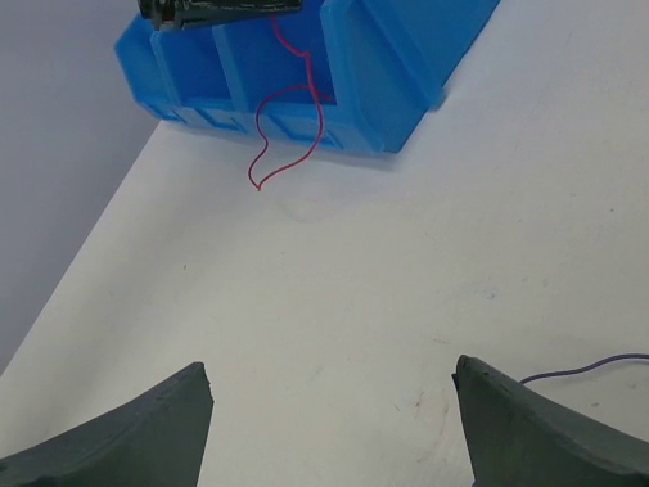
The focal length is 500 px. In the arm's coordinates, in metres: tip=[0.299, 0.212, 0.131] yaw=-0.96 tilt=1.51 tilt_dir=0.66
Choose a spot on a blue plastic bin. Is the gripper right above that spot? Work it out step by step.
Blue plastic bin: pixel (387, 53)
Going straight down, the gripper lands at: (489, 471)
Gap right in the picture ≈ 0.005 m (measured parallel to the ground, though from here the point appears left of the landing spot)
Gap up in the picture ≈ 0.251 m
Picture right, in the arm's axes = (cos(yaw), sin(yaw)) = (cos(-0.96), sin(-0.96)) = (0.574, -0.819)
Picture up, in the arm's axes = (-sin(yaw), cos(yaw)) = (0.819, 0.574)
Move = gap right × picture right + gap up × picture up = 0.005 × (0.574, -0.819) + 0.251 × (0.819, 0.574) = (0.208, 0.140) m
Target = tip + move = (0.299, 0.212) + (0.208, 0.140) = (0.507, 0.352) m
Distance to move = √(0.208² + 0.140²) = 0.251 m
Lined up (within 0.02 m)? 0.251 ≥ 0.02, so no
